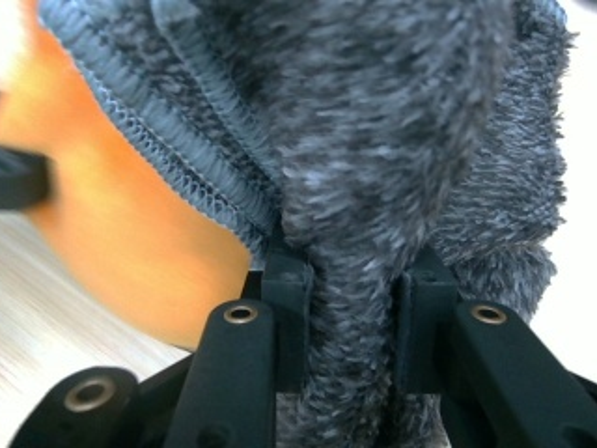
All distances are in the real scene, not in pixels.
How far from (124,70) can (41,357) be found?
171 millimetres

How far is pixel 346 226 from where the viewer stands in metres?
0.076

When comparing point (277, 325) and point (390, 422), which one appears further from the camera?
point (390, 422)

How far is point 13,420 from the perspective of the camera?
0.587 ft

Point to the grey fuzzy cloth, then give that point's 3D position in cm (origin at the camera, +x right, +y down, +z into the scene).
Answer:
(398, 140), at (1.8, -1.5, 7.1)

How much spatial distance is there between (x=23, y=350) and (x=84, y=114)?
0.141m

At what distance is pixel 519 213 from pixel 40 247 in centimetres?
21.3

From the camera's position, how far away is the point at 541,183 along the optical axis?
9.4 cm

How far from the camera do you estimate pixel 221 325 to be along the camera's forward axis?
0.065 m

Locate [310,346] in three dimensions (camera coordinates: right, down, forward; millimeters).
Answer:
(3, 25, 82)

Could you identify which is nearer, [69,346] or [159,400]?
[159,400]

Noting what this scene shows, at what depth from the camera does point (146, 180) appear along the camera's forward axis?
10.4 cm

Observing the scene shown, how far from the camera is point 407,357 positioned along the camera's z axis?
77 millimetres

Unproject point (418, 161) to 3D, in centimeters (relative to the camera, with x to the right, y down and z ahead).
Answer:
(2.2, -1.1, 7.3)

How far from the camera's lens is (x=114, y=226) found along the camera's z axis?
112 mm

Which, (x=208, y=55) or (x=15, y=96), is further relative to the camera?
(x=15, y=96)

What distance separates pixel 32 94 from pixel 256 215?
67 mm

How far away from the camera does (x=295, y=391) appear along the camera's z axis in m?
0.075
